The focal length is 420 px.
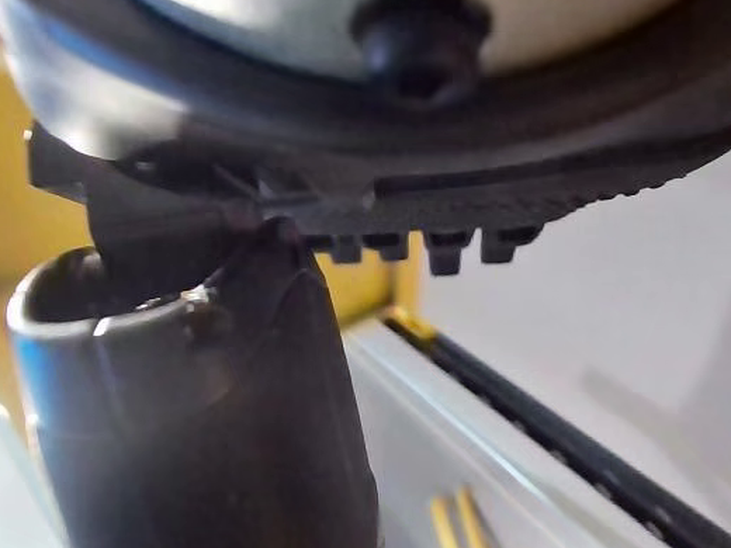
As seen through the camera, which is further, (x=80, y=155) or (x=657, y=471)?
(x=657, y=471)

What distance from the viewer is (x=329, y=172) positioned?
68 millimetres

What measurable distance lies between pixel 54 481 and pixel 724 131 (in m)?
0.107

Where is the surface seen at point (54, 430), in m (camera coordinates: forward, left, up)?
(0.052, 0.038, -0.019)

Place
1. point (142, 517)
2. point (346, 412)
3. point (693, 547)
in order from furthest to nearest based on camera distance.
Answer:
point (693, 547) > point (346, 412) > point (142, 517)

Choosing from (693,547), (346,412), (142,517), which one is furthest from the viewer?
(693,547)

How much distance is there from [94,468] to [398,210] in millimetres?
62

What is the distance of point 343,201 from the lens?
0.077 m

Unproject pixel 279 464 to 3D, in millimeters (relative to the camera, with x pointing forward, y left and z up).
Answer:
(63, 13, -28)

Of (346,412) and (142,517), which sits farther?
(346,412)

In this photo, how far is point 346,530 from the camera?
73 millimetres

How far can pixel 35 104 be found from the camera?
0.206 ft

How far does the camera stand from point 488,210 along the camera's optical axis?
0.268 ft

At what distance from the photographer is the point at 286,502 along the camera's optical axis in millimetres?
63

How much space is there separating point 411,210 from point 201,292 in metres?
0.042

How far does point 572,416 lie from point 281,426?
544mm

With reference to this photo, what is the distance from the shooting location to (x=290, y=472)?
64 mm

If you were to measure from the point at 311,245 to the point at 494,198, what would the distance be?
0.042 metres

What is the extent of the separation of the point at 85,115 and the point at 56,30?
12mm

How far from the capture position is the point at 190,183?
6.7 centimetres

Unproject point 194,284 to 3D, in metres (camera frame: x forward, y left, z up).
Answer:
(0.065, 0.026, -0.002)

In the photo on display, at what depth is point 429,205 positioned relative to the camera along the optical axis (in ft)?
0.266
